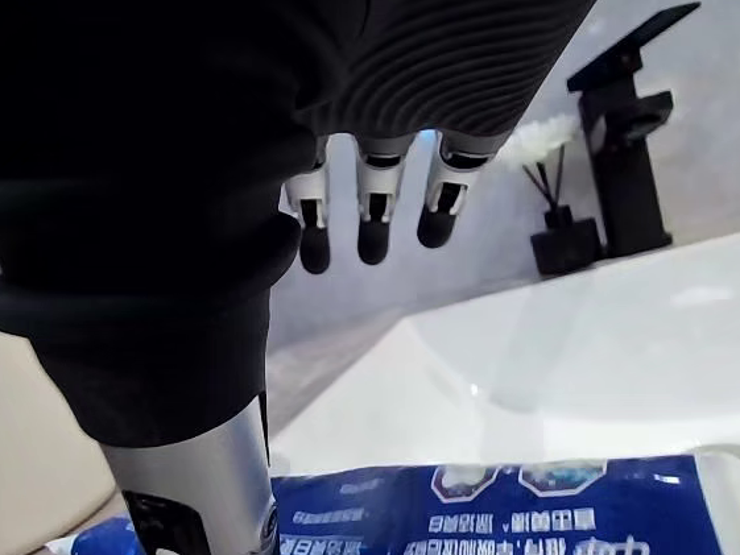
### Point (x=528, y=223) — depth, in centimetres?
Roughly 47.4 centimetres from the viewpoint.

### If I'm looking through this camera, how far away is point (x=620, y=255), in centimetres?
I'd say 42.3 centimetres.

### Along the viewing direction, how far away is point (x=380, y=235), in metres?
0.161 metres or so.

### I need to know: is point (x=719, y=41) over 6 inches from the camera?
yes

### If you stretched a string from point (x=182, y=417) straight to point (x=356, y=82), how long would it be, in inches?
About 2.3 inches, straight-line.

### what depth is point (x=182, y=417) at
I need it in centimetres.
5.9 centimetres or so.

